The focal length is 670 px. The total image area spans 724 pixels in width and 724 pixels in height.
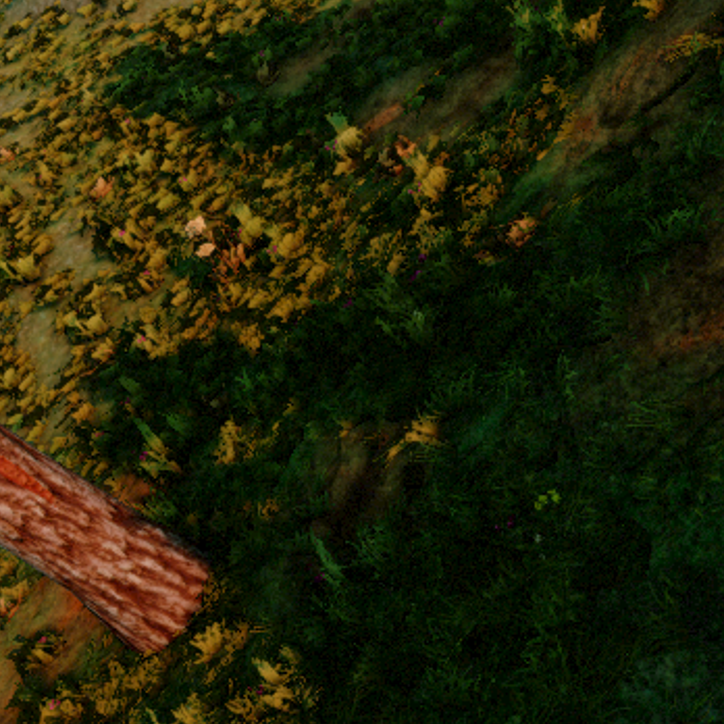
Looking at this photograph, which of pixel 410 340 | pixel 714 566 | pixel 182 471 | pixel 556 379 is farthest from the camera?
pixel 182 471

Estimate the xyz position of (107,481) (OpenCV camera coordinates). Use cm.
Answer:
(-262, 127, 684)

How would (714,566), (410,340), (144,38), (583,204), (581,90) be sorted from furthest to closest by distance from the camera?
(144,38)
(581,90)
(410,340)
(583,204)
(714,566)

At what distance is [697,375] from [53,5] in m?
16.7

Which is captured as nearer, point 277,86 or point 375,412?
point 375,412

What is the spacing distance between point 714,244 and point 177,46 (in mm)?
12586

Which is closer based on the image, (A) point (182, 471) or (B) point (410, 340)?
(B) point (410, 340)

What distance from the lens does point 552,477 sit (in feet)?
9.68

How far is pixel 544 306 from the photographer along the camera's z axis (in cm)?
374

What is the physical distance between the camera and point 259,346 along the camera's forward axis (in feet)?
21.9

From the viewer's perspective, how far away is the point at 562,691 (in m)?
2.22

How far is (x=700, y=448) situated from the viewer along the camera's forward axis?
7.93 feet

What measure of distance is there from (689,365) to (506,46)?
4835mm

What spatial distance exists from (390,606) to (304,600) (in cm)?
82

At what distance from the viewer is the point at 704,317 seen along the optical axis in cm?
276

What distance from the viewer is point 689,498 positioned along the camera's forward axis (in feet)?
7.41

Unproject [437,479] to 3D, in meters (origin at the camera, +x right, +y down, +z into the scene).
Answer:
(0.43, 0.67, 3.63)

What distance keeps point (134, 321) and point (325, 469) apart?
439cm

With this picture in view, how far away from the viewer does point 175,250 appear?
921 cm

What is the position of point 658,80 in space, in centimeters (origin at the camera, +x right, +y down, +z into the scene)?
(170, -156, 404)

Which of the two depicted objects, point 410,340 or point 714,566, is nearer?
point 714,566

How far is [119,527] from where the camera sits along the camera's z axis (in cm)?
449

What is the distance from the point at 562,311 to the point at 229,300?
16.3ft
